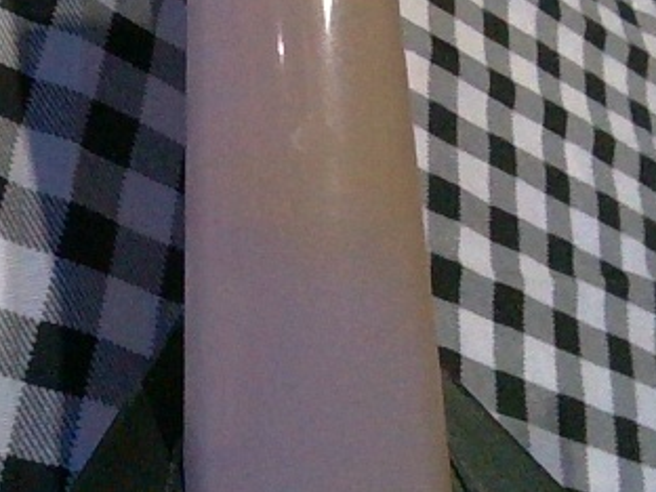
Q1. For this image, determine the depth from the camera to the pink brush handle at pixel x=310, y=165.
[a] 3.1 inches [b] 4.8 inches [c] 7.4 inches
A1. [a]

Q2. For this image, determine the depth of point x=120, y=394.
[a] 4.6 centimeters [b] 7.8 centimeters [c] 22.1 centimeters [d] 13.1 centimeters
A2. [d]

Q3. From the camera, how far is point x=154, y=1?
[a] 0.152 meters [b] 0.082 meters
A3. [a]

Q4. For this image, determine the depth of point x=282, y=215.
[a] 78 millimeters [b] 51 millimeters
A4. [a]

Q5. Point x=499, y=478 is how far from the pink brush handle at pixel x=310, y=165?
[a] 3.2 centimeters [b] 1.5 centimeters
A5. [a]

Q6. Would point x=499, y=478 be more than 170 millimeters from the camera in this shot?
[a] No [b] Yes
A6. [a]

